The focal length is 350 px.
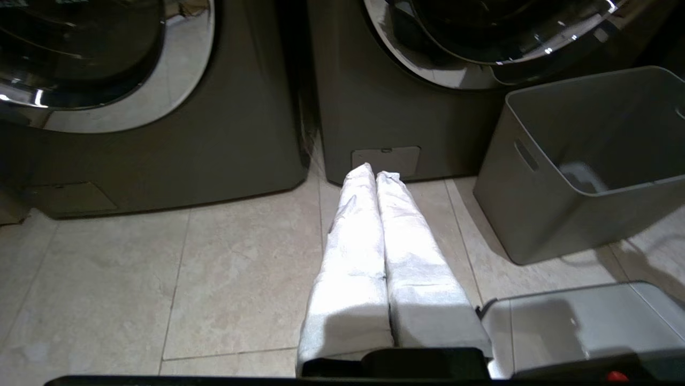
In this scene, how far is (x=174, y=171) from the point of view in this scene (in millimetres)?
799

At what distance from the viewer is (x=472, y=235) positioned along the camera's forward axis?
854 mm

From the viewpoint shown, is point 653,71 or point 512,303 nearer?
point 512,303

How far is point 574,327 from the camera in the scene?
496 millimetres

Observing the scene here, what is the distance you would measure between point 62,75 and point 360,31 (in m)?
0.50

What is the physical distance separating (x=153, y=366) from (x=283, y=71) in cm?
64.9

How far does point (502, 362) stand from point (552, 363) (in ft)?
0.21

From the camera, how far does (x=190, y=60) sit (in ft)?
1.85

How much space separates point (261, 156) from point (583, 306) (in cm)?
66.8

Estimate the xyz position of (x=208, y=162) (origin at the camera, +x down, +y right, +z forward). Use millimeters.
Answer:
(-78, -300, 794)

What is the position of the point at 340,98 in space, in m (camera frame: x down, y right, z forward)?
(-0.193, -0.002, 0.685)

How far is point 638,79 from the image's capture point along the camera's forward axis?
28.99 inches

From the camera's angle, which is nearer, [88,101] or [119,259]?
[88,101]

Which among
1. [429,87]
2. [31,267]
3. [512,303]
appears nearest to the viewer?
[512,303]

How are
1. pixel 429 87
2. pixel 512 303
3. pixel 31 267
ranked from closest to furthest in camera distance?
1. pixel 512 303
2. pixel 429 87
3. pixel 31 267

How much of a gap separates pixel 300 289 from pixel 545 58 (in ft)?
2.24

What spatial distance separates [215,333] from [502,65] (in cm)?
78.5

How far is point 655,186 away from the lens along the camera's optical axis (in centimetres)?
57.5

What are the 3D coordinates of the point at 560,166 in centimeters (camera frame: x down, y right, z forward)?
(-8.4, 59.7, 95.1)

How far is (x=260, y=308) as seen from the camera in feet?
2.54

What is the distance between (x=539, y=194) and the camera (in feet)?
2.09

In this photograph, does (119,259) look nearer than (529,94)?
No

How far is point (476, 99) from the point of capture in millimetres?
717
